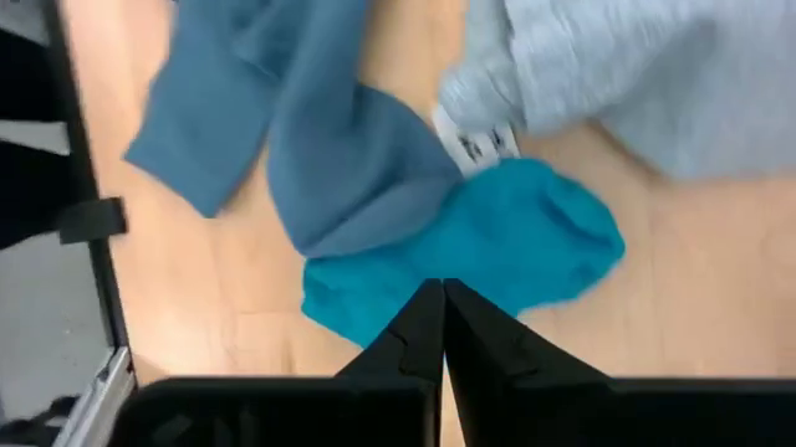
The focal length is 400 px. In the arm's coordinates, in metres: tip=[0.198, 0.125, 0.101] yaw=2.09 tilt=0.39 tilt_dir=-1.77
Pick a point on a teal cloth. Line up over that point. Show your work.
Teal cloth: pixel (498, 248)
Going straight down, the gripper lands at: (479, 241)
Error right in the image ≈ 0.009 m
Error up in the image ≈ -0.004 m
Image right, in the arm's axes = (cos(yaw), sin(yaw)) = (cos(2.09), sin(2.09)) = (-0.496, 0.868)
Image up, in the arm's axes = (-sin(yaw), cos(yaw)) = (-0.868, -0.496)
Move = error right * image right + error up * image up = 0.009 * (-0.496, 0.868) + (-0.004) * (-0.868, -0.496) = (-0.001, 0.010) m
Goal = tip + move = (0.198, 0.125) + (-0.001, 0.010) = (0.197, 0.135) m
Length of the move = sqrt((-0.001)^2 + 0.010^2) = 0.010 m
Lined up already (within 0.02 m)? 0.010 < 0.02, so yes
